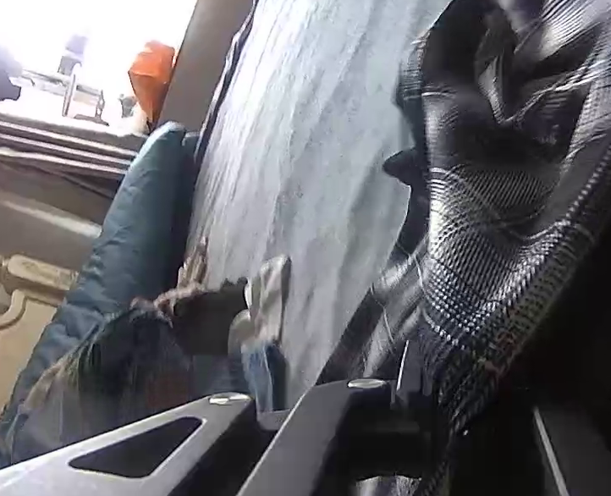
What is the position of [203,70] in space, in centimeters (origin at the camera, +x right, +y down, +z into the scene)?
(-36.9, -60.2, 213.7)

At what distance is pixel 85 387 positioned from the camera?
0.653 m

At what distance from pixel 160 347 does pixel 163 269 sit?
625 mm

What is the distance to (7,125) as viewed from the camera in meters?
2.069

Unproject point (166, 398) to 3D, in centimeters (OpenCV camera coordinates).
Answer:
(-14.1, 14.7, 60.9)

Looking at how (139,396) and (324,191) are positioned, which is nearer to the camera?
(324,191)

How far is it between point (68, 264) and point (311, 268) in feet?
5.715

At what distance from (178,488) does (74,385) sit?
65.8 cm

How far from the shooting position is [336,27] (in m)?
0.567

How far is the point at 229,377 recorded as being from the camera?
1.935 feet

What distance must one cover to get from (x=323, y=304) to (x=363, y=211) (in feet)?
0.237

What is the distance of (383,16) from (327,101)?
0.341 ft

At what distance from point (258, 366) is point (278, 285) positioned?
6.9 centimetres

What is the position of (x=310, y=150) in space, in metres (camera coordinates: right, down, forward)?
(0.003, -0.084, 0.546)

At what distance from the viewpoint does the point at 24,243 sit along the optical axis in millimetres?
2012

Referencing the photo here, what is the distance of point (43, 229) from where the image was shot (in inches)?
82.21

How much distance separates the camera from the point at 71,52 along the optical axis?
2.570 m

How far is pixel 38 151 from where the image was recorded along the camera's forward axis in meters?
2.071

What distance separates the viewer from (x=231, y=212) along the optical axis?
853mm
